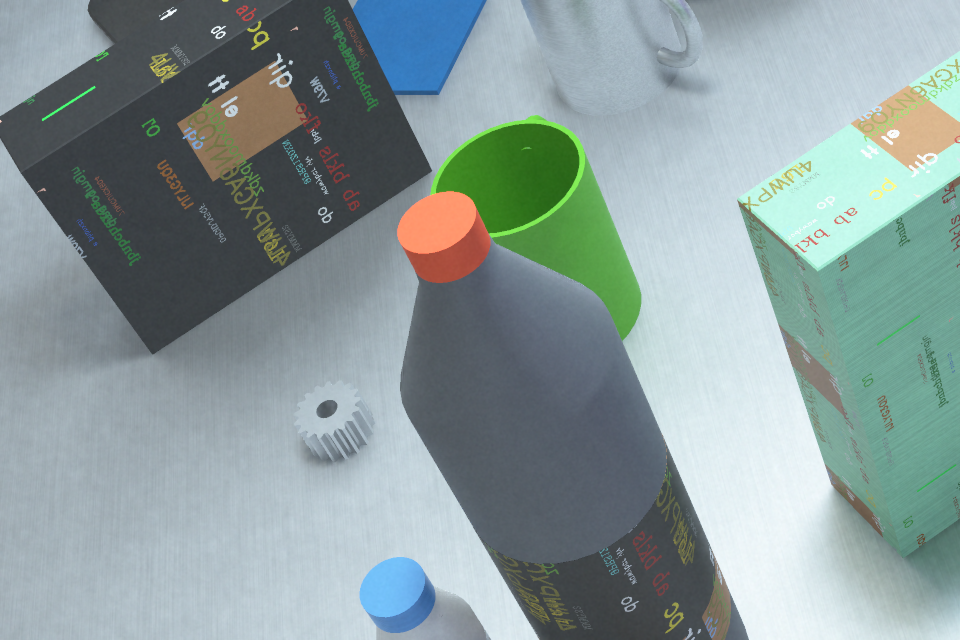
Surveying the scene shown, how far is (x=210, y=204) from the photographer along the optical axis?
1.084 meters

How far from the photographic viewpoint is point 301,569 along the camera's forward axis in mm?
973

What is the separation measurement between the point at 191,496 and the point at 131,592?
0.066 metres

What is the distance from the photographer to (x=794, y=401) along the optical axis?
36.86 inches

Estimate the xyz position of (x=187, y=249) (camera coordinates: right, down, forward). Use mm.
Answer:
(-177, -43, 1094)

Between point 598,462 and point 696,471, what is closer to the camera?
point 598,462

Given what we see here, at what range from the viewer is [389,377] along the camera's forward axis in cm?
104.5

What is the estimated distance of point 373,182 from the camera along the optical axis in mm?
1133

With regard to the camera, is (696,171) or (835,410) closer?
(835,410)

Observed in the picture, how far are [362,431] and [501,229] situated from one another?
0.139 metres

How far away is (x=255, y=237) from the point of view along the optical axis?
111.3 centimetres

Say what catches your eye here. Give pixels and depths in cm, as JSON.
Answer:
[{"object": "gear", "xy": [334, 421], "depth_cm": 100.5}]

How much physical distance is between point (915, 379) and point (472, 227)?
0.802ft

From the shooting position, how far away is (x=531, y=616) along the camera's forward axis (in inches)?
30.67

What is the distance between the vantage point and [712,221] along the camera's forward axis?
3.413ft

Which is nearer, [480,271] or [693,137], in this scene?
[480,271]

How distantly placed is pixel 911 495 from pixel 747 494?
0.103 metres

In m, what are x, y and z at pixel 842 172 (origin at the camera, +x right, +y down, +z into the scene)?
(0.148, -0.060, 0.738)
